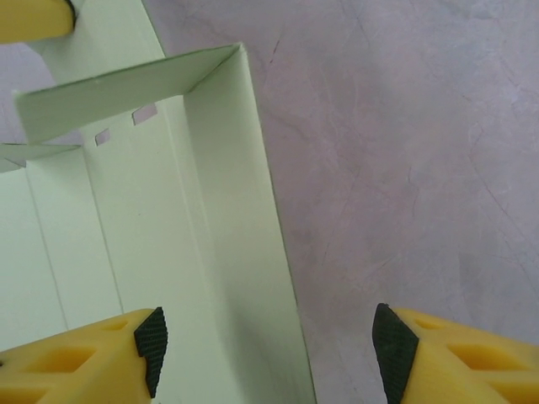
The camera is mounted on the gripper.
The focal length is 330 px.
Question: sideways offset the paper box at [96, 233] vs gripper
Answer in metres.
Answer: About 0.103 m left, I think.

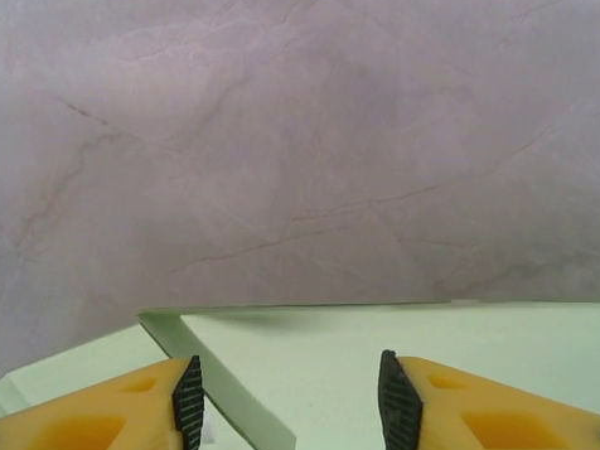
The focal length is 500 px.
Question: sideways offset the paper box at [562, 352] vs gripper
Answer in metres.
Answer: About 0.083 m right, I think.

